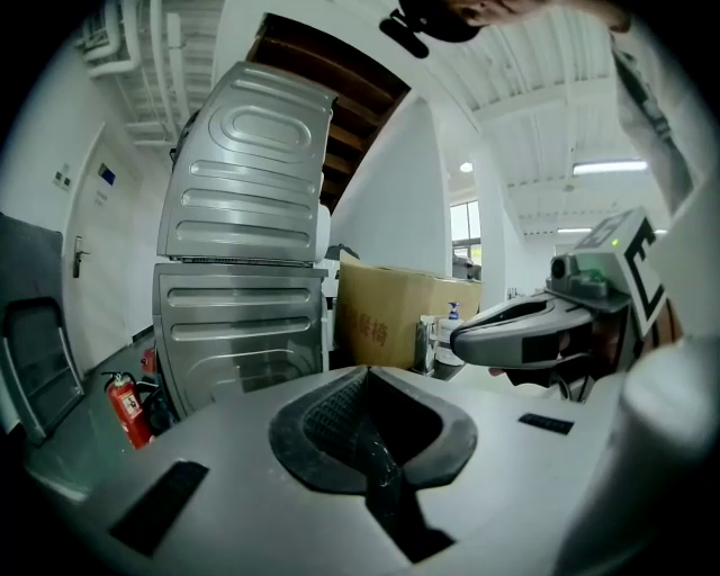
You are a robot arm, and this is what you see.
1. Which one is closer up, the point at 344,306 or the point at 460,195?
the point at 344,306
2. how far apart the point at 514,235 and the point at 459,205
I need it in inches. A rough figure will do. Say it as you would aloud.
one hundred seven inches
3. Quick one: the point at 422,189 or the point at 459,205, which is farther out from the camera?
the point at 459,205
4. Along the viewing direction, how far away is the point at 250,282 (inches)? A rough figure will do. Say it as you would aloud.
seventeen inches
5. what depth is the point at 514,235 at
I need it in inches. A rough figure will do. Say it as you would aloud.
one hundred fifty-five inches
